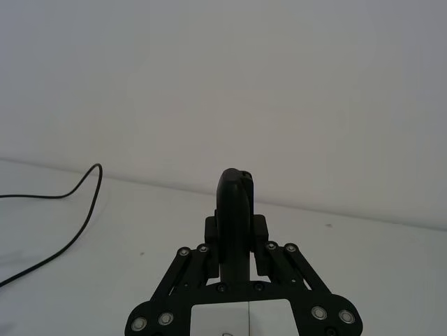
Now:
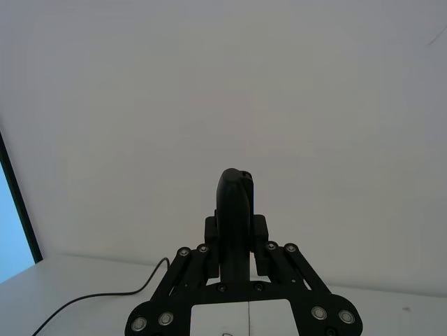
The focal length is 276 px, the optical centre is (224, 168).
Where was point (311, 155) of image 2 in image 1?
[272, 67]
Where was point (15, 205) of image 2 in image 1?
out of view
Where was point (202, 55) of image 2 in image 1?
out of view
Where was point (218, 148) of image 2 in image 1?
[173, 43]
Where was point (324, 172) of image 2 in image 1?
[282, 87]
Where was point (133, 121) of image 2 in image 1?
out of view
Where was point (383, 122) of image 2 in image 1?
[350, 40]
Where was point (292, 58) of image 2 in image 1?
out of view
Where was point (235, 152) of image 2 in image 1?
[191, 52]
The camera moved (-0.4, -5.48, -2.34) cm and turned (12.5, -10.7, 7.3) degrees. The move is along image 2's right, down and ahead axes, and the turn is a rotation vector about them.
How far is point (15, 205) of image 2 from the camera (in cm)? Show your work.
Match in image 1: out of view, so can't triangulate
Estimated depth ≈ 74.9 cm
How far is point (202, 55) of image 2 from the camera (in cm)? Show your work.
Match in image 1: out of view, so can't triangulate
Estimated depth ≈ 45.9 cm
